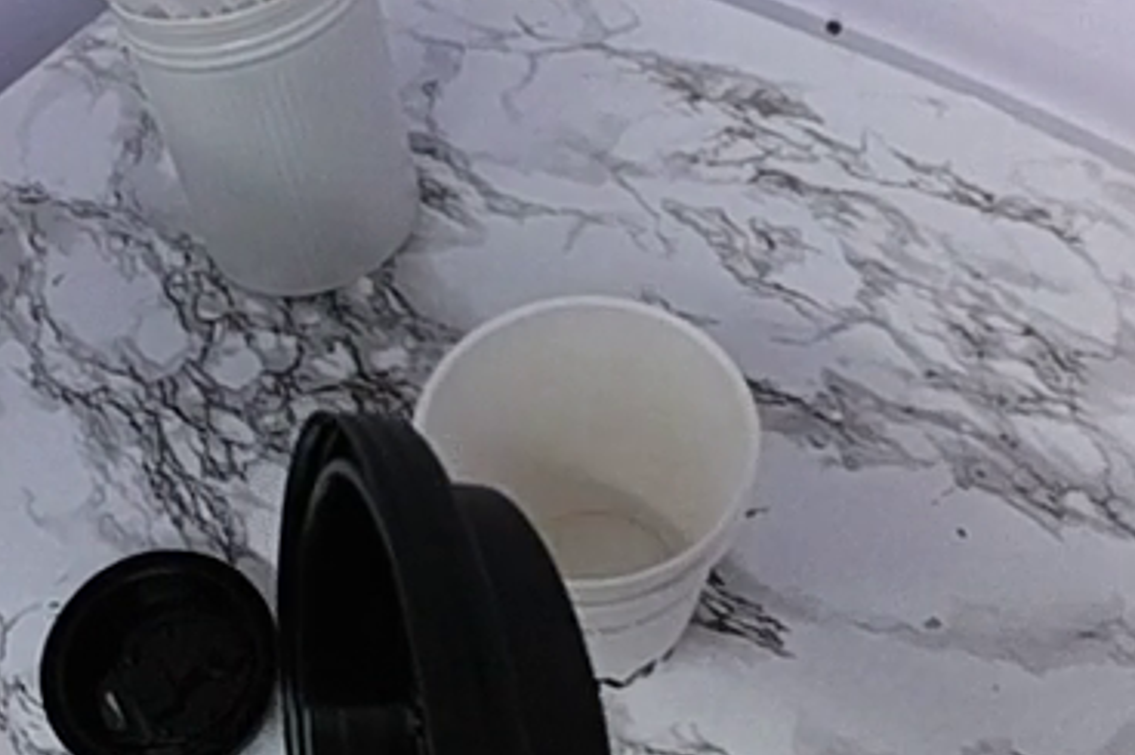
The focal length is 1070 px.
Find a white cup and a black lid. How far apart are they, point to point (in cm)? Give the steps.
White cup: at (269, 93), depth ≈ 38.1 cm
Black lid: at (158, 648), depth ≈ 37.5 cm
Offset in the image plane ≈ 21.1 cm
Depth offset = 38.1 − 37.5 = 0.6 cm
Total distance = √(offset in the image plane² + depth offset²) = √(21.1² + 0.6²) = 21.1 cm
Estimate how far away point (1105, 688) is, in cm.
32.9
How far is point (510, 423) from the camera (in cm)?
30.1
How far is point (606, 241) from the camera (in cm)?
47.4
